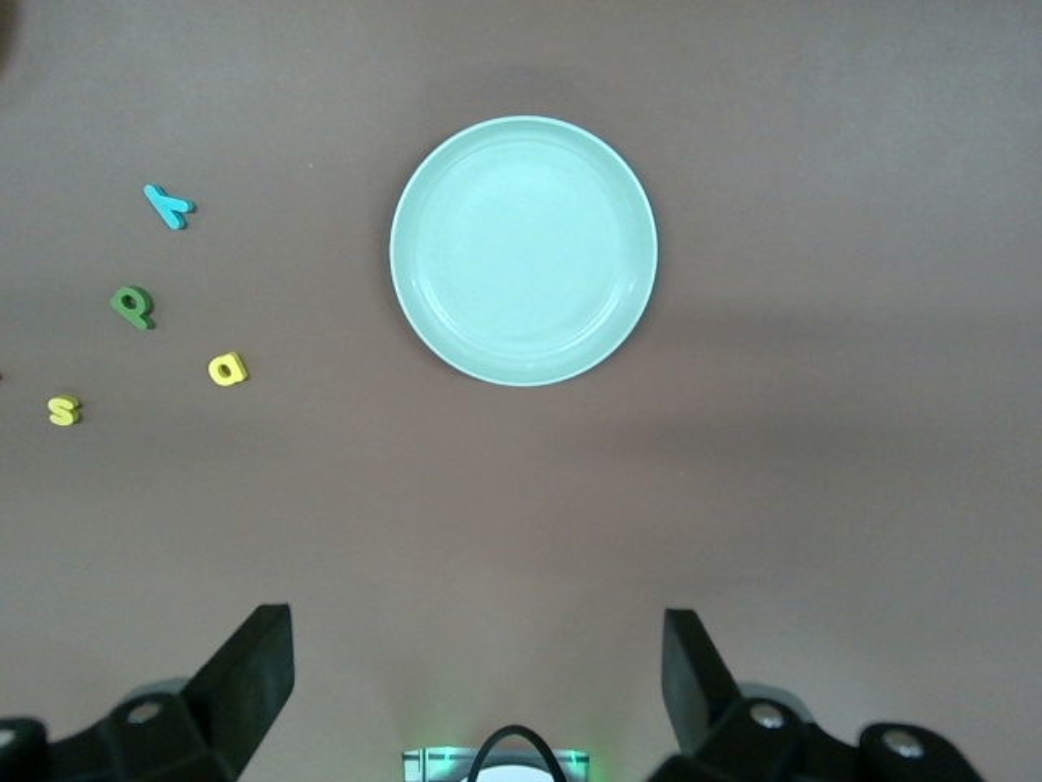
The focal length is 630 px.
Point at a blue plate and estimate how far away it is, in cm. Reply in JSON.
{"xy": [526, 245], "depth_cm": 48.5}
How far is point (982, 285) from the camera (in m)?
0.508
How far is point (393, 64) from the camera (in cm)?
44.6
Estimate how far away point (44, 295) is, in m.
0.494
